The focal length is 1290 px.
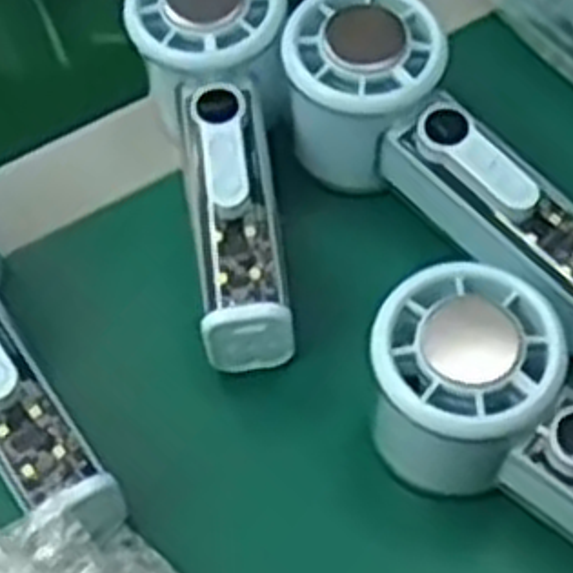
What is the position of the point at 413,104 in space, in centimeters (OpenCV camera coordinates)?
(4.4, -6.3, 44.2)

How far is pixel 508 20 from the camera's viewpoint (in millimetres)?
514

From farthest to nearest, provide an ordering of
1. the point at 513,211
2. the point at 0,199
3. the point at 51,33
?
the point at 51,33, the point at 0,199, the point at 513,211

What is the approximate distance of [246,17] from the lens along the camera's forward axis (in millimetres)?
465

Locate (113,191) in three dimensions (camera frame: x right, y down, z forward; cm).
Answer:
(-6.9, -3.8, 51.6)

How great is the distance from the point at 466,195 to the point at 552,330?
0.073 m

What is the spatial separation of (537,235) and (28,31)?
292 millimetres

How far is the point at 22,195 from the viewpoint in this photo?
509mm

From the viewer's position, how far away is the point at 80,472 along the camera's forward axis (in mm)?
396

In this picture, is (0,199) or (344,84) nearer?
(344,84)

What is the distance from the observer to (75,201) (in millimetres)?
513

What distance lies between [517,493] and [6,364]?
0.538 feet

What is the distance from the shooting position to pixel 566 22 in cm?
48.7

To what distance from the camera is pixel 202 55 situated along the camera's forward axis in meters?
0.454

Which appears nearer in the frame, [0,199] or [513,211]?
[513,211]

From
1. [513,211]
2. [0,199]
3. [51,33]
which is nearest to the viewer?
[513,211]

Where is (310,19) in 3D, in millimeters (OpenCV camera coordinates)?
(8, -94, 454)

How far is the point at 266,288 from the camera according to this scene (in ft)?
1.400

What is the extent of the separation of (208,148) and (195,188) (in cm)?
1.4

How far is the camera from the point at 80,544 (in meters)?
0.376

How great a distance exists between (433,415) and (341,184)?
0.440 feet

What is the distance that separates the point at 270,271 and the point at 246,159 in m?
0.042
